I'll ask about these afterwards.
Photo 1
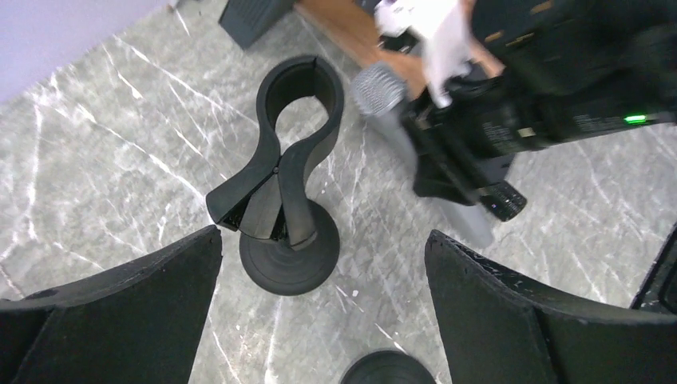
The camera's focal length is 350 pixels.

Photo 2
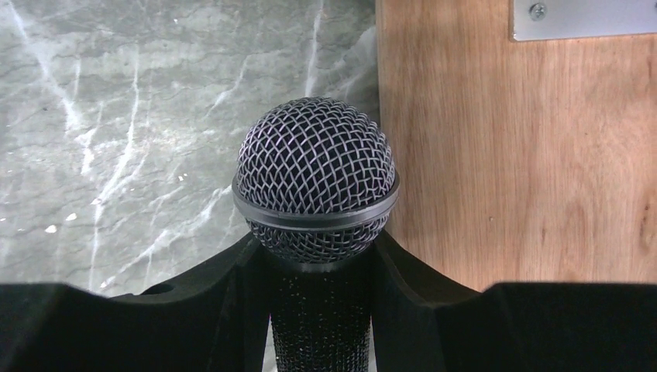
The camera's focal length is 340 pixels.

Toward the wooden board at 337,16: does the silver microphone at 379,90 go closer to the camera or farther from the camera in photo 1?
farther
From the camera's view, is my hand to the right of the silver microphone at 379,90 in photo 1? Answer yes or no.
no
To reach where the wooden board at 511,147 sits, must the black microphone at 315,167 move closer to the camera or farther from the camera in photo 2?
farther
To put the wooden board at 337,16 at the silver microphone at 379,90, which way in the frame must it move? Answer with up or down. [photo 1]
down
